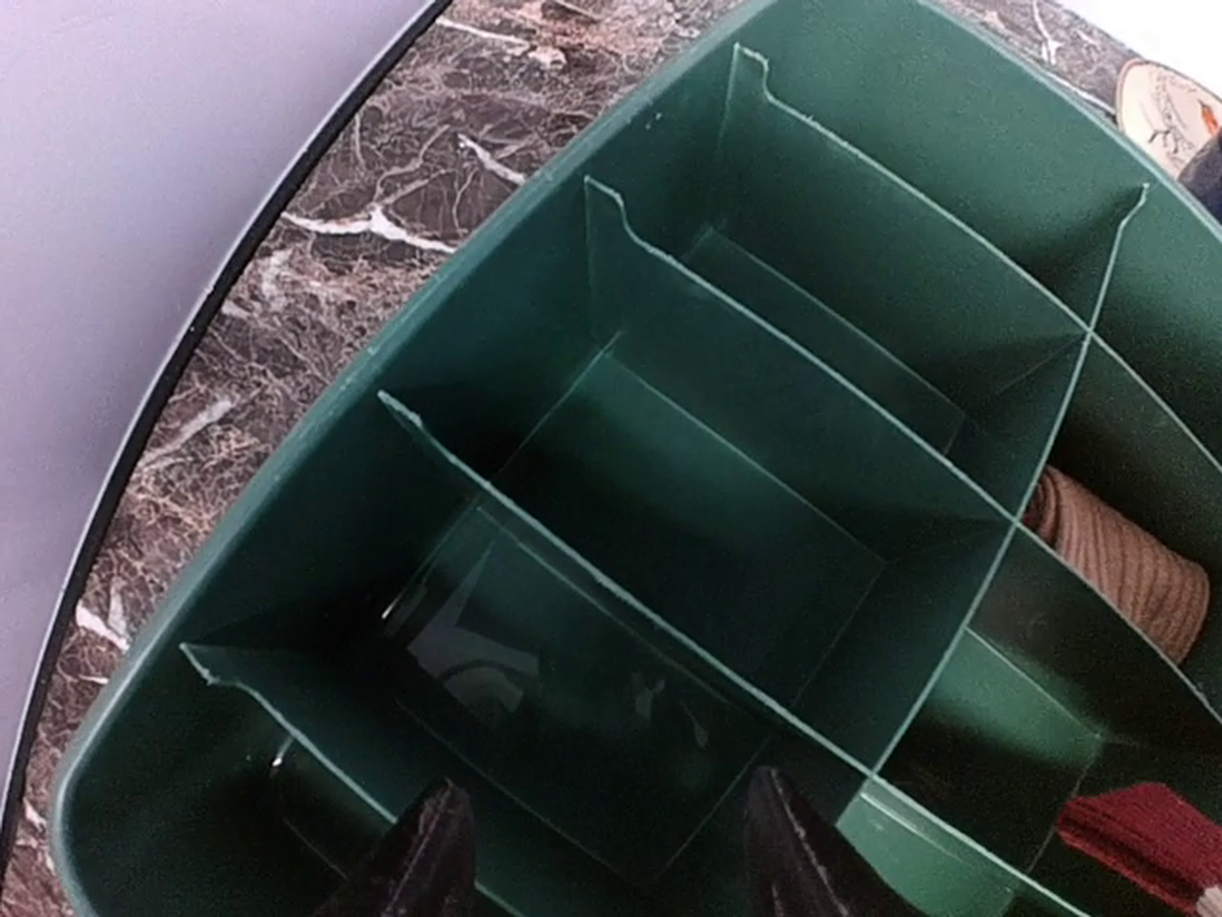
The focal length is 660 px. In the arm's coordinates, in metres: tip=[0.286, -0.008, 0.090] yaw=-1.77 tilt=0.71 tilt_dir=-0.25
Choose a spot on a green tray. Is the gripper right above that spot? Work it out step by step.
Green tray: pixel (646, 520)
Spot straight below the gripper: (594, 739)
Offset right in the image: about 0.015 m
Offset up in the image: about 0.060 m
Image right, in the arm's axes = (cos(yaw), sin(yaw)) = (cos(-1.77), sin(-1.77)) = (-0.198, -0.980)
Image up, in the arm's axes = (-sin(yaw), cos(yaw)) = (0.980, -0.198)
Move = offset right * image right + offset up * image up = 0.015 * (-0.198, -0.980) + 0.060 * (0.980, -0.198) = (0.056, -0.027) m
Goal = tip + move = (0.286, -0.008) + (0.056, -0.027) = (0.342, -0.035) m
Distance to move = sqrt(0.056^2 + (-0.027)^2) = 0.062 m
Lined up (within 0.02 m)? 0.062 >= 0.02, so no
